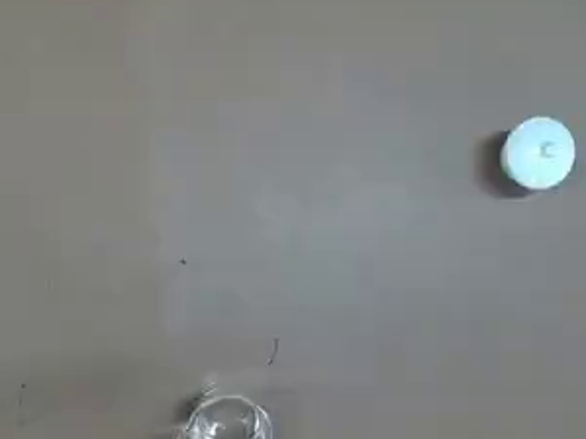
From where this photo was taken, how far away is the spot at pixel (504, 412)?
~58.8 cm.

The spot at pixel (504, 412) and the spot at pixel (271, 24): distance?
~34.6 cm.

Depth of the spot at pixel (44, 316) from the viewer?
~56.2 cm.

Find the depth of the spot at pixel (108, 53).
~58.5 cm.

